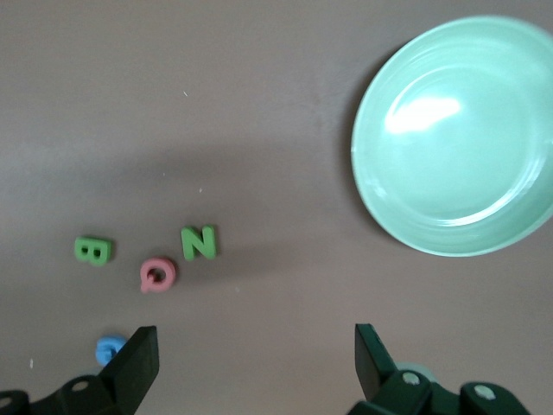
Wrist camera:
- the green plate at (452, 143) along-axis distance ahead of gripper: 5.8in
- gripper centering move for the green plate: 6.7in to the right, 4.0in up
